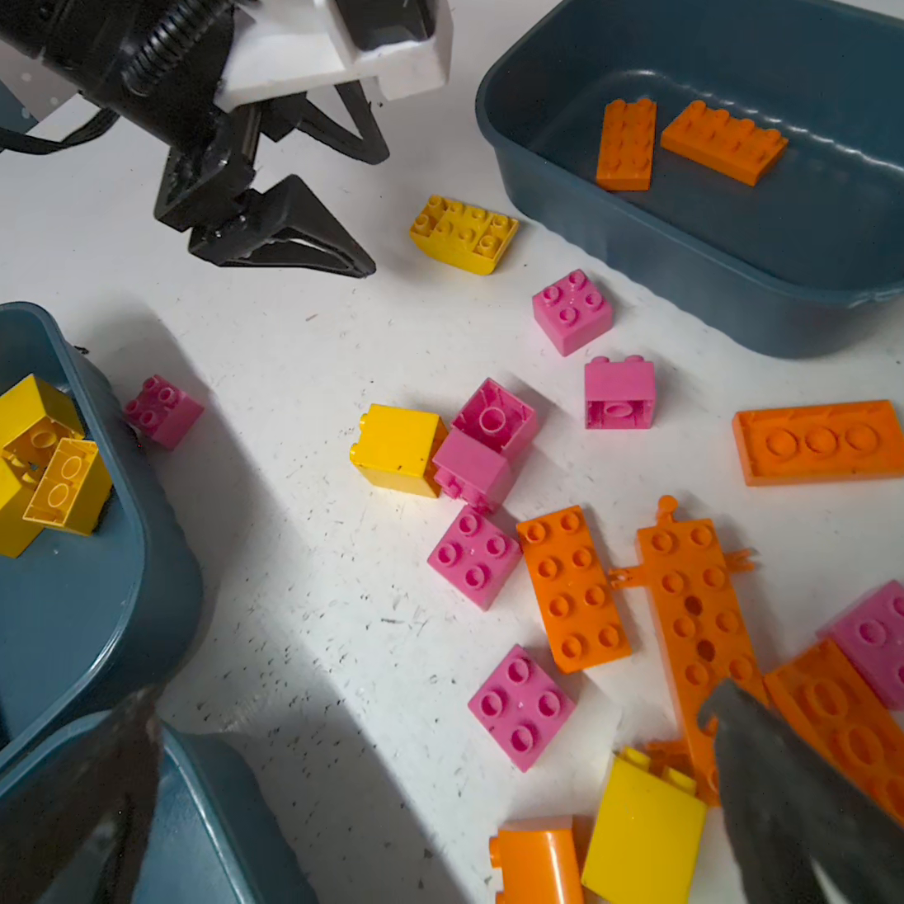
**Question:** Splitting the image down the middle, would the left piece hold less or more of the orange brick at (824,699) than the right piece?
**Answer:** less

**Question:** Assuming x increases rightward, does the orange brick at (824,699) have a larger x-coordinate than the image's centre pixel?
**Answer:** yes

